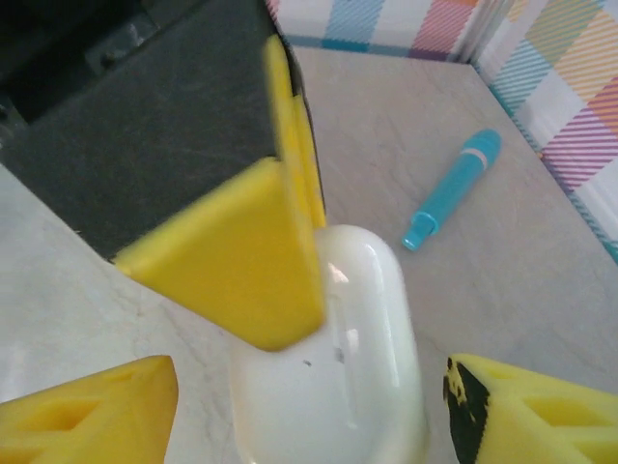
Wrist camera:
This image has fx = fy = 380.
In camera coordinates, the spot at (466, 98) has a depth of 622 mm.
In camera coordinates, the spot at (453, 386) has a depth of 89 mm.
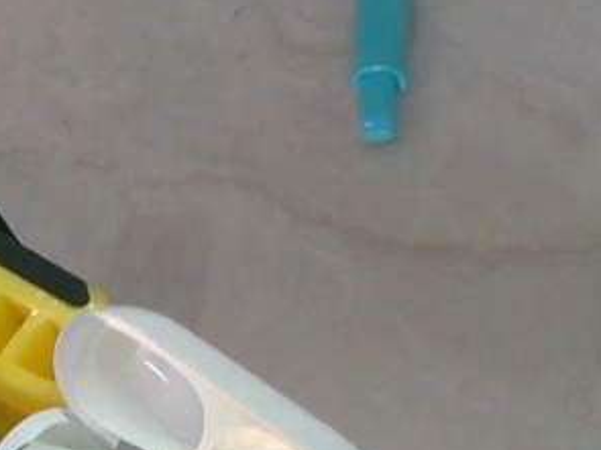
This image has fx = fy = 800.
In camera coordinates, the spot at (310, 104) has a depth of 491 mm.
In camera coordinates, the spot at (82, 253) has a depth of 477 mm.
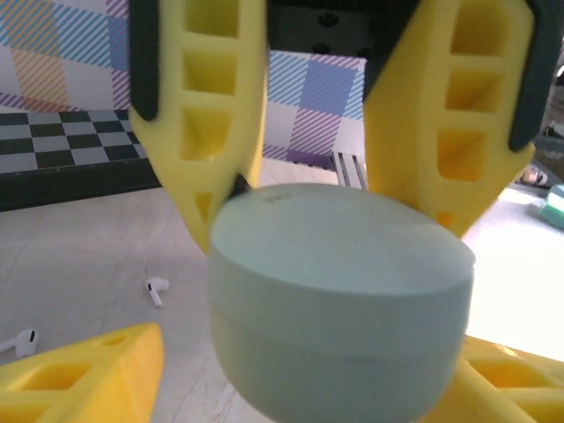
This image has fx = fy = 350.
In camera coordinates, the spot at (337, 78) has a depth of 626 mm.
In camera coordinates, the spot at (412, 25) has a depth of 67 mm.
